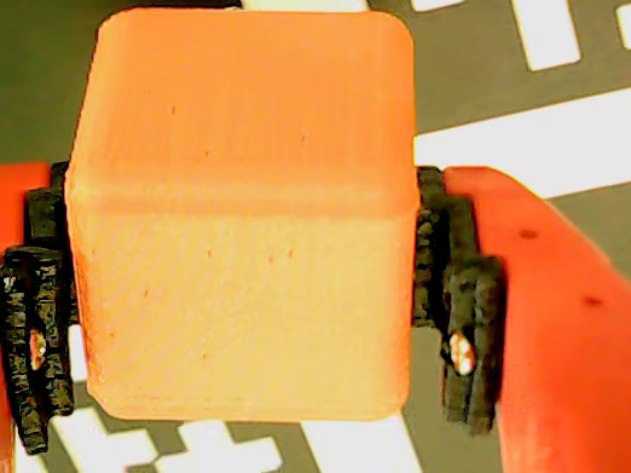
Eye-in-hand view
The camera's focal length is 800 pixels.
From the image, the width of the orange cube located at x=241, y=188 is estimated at 4.7 centimeters.
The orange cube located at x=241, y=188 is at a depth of 10.4 centimeters.
